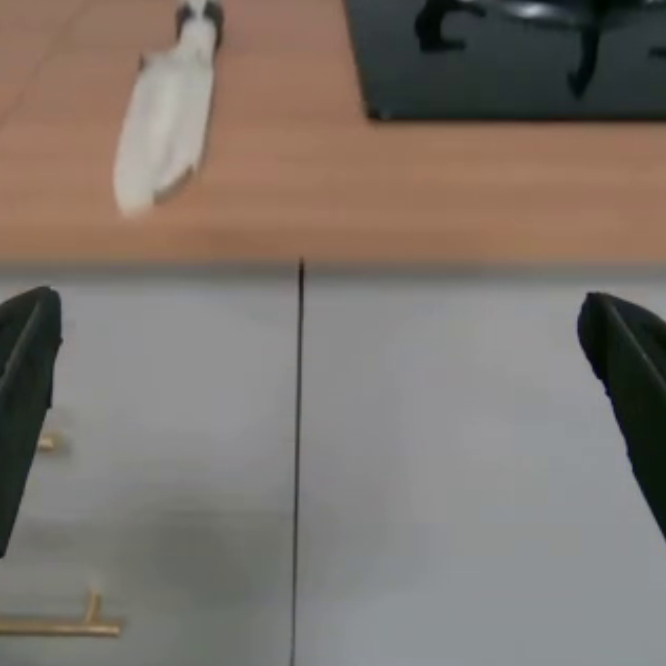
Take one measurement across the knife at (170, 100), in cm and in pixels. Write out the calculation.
True size ≈ 3.8 cm
Edges: (132, 92), (208, 108)
Size in the image = √((208 − 132)² + (108 − 92)²) = 78 px
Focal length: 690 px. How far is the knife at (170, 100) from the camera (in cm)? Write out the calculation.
Distance = focal length × true size ÷ size in the image = 690 × 3.8 ÷ 78 = 33.6 cm
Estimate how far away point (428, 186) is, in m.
0.299
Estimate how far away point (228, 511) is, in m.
0.477
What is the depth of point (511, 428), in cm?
40.6
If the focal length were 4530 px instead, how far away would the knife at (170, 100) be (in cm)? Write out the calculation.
Distance = focal length × true size ÷ size in the image = 4530 × 3.8 ÷ 78 = 220.7 cm
